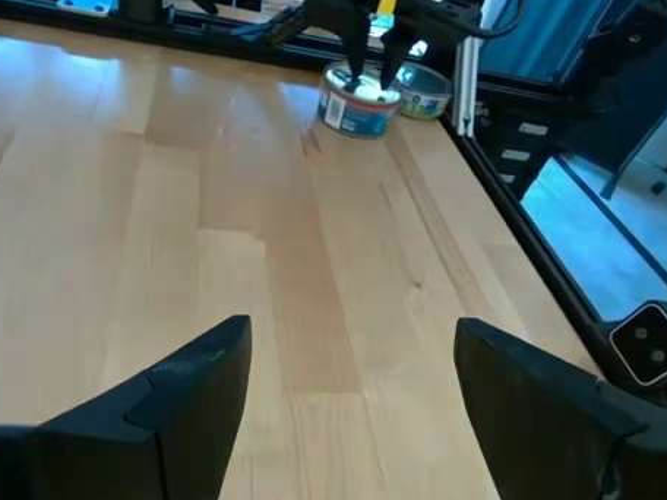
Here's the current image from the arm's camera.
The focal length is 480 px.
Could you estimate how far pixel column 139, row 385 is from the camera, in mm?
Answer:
69 mm
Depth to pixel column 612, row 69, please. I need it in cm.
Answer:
65.4 cm
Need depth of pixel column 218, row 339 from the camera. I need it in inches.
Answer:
3.5 in
